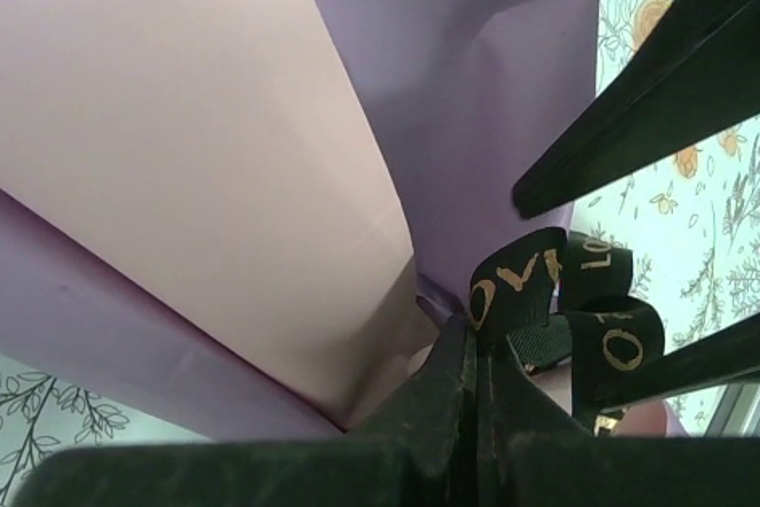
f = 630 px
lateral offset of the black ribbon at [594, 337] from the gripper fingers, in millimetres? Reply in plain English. It comes to 26mm right.
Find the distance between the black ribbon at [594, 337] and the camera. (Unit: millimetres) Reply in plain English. Depth: 139mm.
